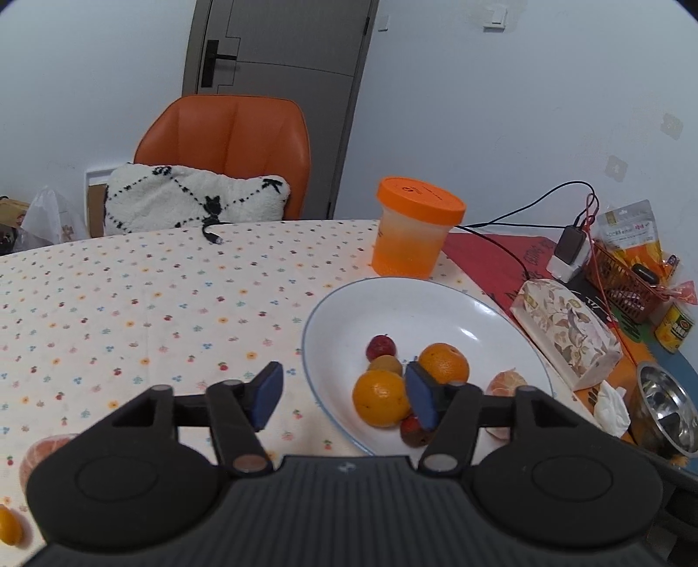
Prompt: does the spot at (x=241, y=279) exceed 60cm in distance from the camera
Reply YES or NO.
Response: NO.

